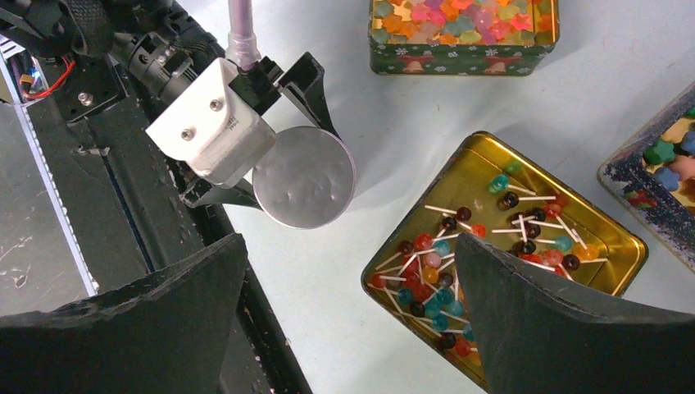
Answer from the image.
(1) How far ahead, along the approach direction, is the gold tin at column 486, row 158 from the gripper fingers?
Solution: Approx. 0.164 metres
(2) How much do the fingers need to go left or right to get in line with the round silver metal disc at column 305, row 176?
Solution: Left by 0.035 metres
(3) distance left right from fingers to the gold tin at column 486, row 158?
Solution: Right by 0.132 metres
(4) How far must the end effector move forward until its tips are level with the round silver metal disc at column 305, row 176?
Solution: Approx. 0.111 metres
